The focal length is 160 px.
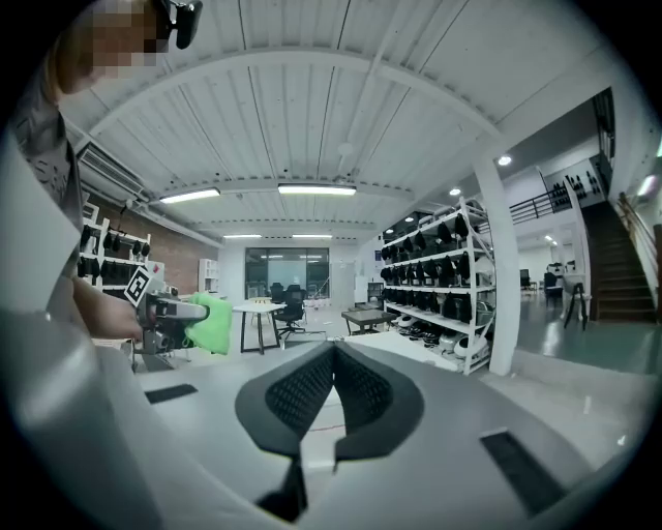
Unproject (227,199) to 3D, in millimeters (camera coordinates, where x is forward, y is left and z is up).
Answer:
(2883, 2370, 1448)

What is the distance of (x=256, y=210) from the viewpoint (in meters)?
3.609

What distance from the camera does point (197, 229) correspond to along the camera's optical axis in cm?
388.0

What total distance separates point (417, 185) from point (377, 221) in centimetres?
195.6

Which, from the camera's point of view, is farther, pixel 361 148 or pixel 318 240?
pixel 318 240

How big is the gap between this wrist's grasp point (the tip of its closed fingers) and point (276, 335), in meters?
2.822

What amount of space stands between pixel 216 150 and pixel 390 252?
3.338m

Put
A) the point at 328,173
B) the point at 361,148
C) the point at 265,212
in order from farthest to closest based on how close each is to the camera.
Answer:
1. the point at 265,212
2. the point at 328,173
3. the point at 361,148

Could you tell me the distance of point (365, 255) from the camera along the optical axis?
5.951 metres

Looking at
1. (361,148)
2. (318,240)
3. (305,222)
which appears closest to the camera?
(361,148)

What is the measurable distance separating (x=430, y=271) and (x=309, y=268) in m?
4.057

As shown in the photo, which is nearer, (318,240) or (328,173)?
(328,173)

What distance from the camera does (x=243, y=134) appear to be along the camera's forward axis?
56.58 inches

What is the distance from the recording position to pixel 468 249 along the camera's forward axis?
4.386ft

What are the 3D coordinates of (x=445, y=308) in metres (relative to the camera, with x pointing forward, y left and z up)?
(1.782, -1.463, -0.582)

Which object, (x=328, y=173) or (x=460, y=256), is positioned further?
(x=328, y=173)

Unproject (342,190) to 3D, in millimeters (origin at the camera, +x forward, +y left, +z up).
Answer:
(2315, -125, 1166)

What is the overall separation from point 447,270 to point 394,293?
1.282 meters

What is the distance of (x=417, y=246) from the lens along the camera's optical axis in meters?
2.422

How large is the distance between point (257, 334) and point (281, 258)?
9.119 feet

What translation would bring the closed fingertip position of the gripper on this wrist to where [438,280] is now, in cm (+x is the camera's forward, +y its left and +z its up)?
(184.0, -144.5, -15.5)

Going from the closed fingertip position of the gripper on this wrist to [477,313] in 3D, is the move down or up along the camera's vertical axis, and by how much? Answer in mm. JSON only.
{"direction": "down", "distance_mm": 445}

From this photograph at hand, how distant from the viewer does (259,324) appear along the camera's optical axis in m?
2.201

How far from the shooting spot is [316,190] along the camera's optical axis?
2301mm

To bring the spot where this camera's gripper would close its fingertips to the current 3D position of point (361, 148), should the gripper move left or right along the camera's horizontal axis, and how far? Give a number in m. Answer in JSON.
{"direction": "right", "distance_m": 0.373}

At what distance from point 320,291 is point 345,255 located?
159.6 cm

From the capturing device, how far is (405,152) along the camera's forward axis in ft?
6.115
